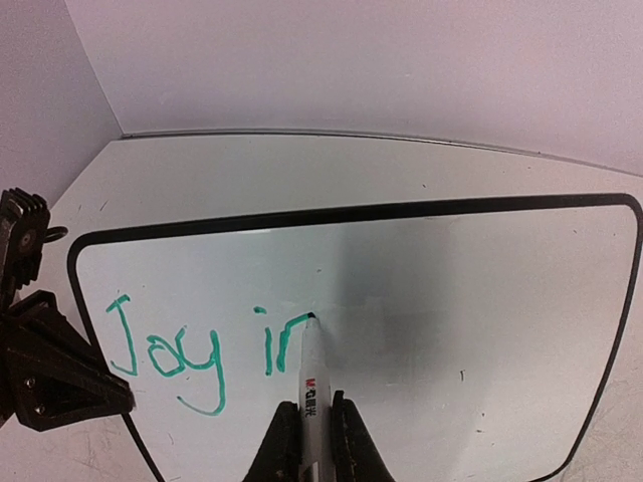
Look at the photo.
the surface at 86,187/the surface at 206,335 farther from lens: the surface at 86,187
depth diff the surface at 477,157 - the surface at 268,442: 380 millimetres
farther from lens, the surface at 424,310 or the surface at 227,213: the surface at 227,213
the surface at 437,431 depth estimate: 165 millimetres
